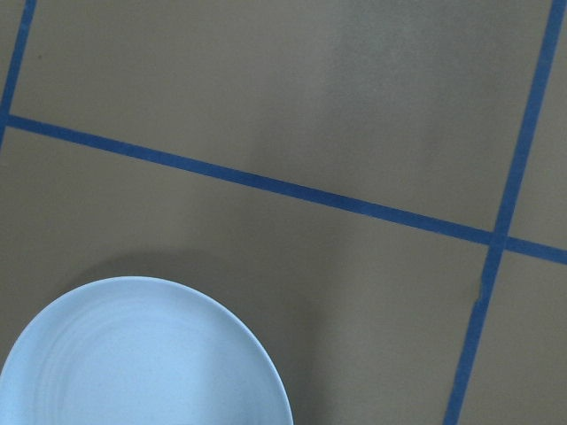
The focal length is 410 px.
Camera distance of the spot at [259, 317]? Approx. 31.2 cm
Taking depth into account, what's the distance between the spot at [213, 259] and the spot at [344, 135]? Approx. 13.8 cm
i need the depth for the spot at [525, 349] Approx. 29.0 cm
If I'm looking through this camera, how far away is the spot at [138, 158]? Approx. 32.2 cm
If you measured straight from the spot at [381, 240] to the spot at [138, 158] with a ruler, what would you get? Approx. 19.8 cm
